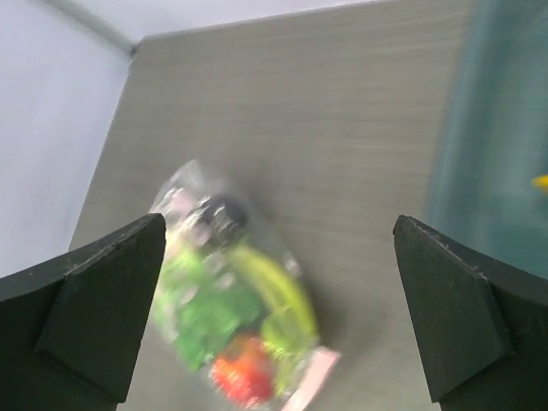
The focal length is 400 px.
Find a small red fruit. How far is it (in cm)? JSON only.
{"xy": [244, 369], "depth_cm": 40.3}
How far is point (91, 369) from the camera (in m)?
0.094
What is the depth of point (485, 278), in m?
0.086
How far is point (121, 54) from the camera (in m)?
0.877
